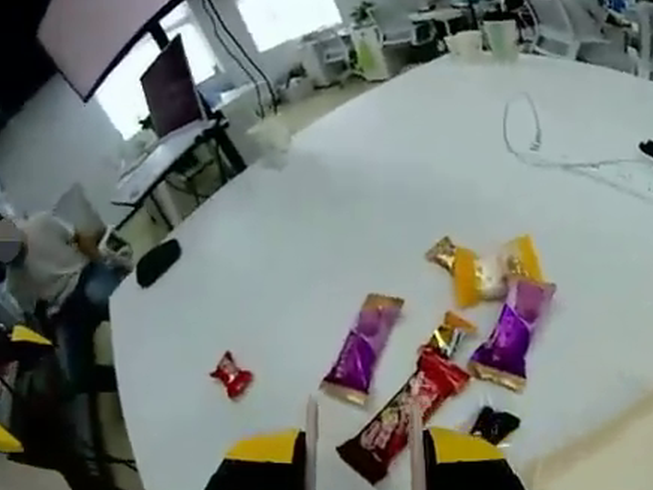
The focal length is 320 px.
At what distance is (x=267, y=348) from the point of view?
36.7 centimetres

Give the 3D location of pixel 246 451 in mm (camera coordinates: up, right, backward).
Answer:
(-60, -26, -78)

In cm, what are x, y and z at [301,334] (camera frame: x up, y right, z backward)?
(-10.5, -3.0, -36.2)

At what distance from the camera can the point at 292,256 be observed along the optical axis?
0.469 metres

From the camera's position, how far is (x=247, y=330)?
0.401m

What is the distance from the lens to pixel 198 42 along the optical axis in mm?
3714

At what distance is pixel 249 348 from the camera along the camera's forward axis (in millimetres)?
378

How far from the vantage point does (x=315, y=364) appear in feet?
1.071

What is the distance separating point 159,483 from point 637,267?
0.604m

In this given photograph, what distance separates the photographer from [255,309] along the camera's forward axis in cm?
42.3

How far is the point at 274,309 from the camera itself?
40.8 cm

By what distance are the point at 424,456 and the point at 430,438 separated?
10 millimetres

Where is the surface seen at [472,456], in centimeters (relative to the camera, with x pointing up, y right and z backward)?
(-6.4, 4.3, -7.3)

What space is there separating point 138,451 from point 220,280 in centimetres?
29.8

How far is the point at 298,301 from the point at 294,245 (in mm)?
114

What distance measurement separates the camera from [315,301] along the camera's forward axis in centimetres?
39.0
